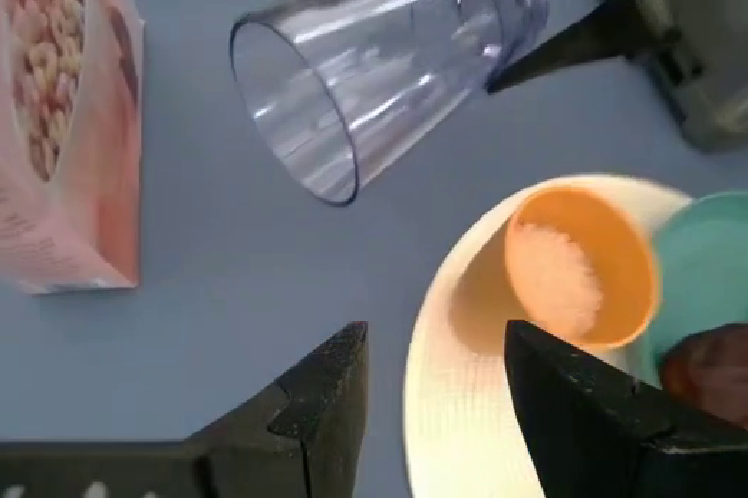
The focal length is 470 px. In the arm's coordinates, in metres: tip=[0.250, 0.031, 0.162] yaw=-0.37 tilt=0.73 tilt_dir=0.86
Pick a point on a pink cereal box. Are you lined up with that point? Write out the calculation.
Pink cereal box: pixel (35, 59)
Where the gripper would land if lowered vertically: (322, 390)
Error right in the image ≈ -0.118 m
Error up in the image ≈ 0.095 m
Image right, in the arm's axes = (cos(yaw), sin(yaw)) = (cos(-0.37), sin(-0.37)) = (0.932, -0.362)
Image up, in the arm's axes = (-sin(yaw), cos(yaw)) = (0.362, 0.932)
Move = error right * image right + error up * image up = -0.118 * (0.932, -0.362) + 0.095 * (0.362, 0.932) = (-0.076, 0.131) m
New position = tip + move = (0.250, 0.031) + (-0.076, 0.131) = (0.174, 0.162) m
Length of the move = sqrt((-0.076)^2 + 0.131^2) = 0.151 m
Lined up (within 0.02 m)? 0.151 >= 0.02, so no
